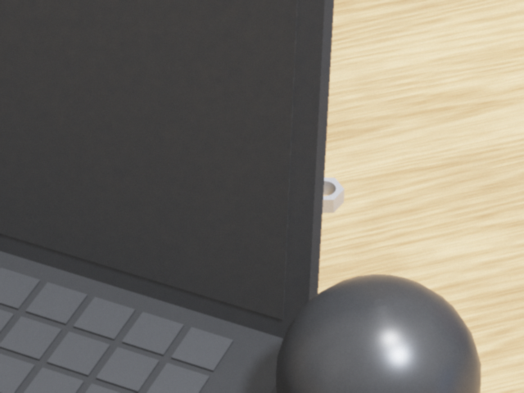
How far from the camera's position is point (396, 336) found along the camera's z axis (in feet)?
2.238

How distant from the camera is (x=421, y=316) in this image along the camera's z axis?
0.689 metres

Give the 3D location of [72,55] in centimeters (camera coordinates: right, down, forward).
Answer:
(-6.3, -4.7, 73.0)

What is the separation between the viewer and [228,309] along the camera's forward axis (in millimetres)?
760

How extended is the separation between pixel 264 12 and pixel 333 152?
0.170m

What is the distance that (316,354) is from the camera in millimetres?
687

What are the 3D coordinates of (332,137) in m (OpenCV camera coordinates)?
(0.027, -0.023, 0.857)

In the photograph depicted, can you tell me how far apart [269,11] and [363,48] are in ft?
0.714

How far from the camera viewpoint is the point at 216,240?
745mm

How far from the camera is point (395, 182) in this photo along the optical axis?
0.836 metres

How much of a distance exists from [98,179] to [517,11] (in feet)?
0.793

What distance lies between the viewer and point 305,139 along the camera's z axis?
70.7 cm

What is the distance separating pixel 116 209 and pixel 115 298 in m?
0.035

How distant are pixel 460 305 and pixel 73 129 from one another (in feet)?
0.504

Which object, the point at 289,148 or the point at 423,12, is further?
the point at 423,12

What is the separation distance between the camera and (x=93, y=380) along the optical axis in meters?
0.743

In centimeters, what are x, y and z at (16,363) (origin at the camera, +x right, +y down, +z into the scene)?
(-8.4, 5.7, 74.9)

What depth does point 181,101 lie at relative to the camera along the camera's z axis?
28.35 inches

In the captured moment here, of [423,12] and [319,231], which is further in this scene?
[423,12]
